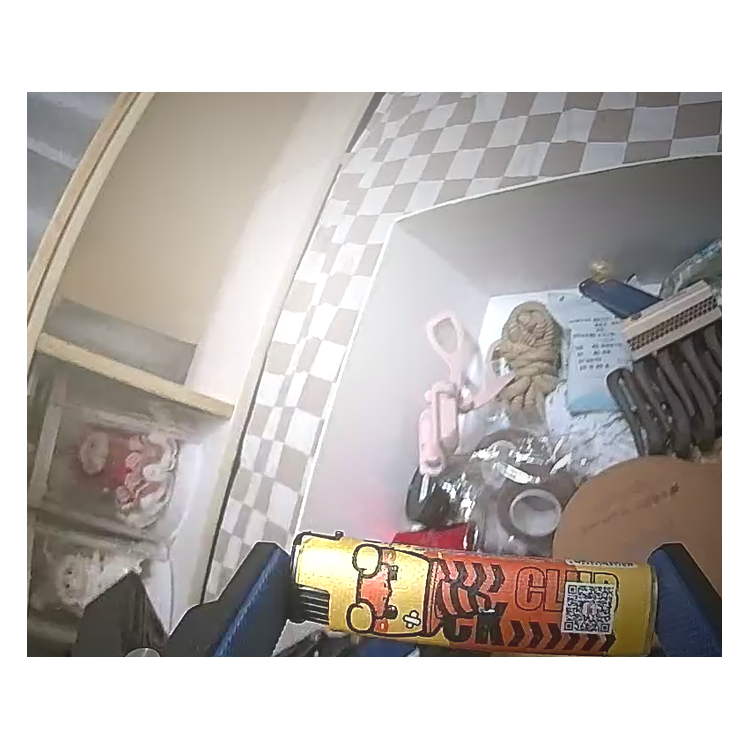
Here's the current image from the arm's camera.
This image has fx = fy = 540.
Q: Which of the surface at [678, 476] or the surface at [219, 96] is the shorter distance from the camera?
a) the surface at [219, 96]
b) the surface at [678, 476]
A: b
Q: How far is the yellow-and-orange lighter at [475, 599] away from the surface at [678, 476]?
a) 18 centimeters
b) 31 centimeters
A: a
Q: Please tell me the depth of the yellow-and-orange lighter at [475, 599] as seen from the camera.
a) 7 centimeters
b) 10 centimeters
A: b
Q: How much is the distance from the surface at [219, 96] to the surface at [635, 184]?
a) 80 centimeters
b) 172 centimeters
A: a
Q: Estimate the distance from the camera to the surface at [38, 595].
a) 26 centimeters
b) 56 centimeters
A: b
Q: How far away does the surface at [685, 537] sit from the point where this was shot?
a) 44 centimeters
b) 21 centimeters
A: b
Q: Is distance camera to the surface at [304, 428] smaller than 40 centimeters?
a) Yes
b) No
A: b
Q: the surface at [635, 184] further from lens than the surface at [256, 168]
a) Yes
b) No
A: b
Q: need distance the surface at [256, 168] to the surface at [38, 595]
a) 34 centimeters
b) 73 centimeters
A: b
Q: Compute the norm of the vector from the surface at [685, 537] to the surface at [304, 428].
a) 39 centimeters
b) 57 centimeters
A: a
